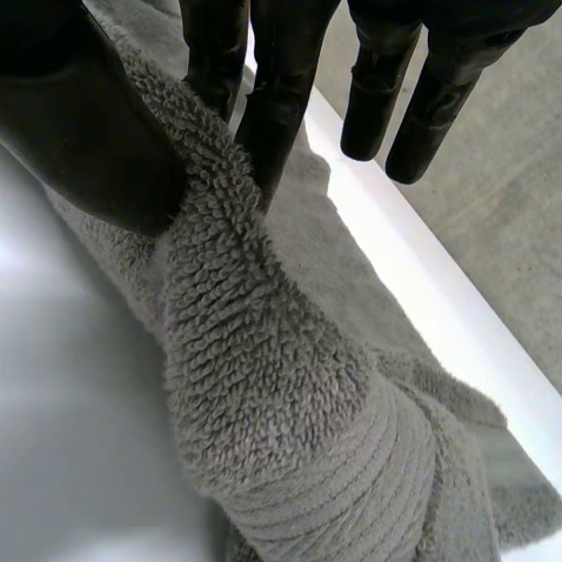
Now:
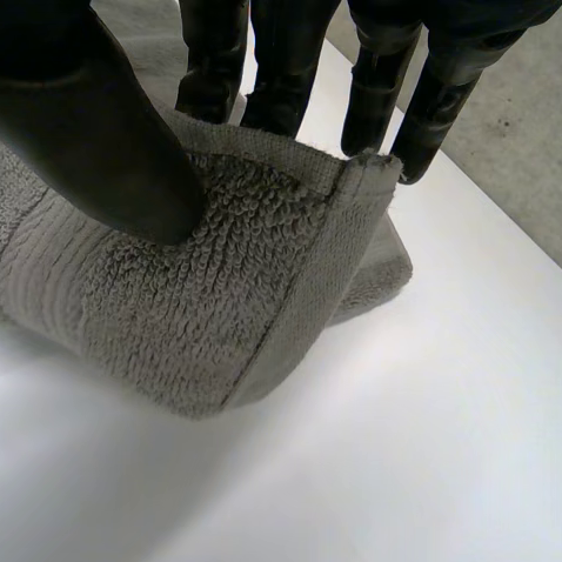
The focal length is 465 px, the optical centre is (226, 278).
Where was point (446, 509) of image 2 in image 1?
out of view
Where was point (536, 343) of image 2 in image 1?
out of view
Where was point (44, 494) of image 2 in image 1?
out of view
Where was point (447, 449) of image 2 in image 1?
out of view
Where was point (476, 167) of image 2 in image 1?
[553, 365]
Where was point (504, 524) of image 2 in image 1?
out of view
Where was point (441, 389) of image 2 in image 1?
out of view
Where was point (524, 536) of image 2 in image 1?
out of view
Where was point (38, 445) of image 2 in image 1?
out of view
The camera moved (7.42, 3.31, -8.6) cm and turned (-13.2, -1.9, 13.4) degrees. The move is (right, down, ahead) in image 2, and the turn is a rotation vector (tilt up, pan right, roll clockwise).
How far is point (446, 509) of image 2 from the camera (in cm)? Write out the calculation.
Same point in image 1: out of view, so can't triangulate
Depth by eye ≈ 34.8 cm
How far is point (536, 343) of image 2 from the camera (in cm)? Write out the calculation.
Same point in image 1: out of view, so can't triangulate
Depth by eye ≈ 48.6 cm
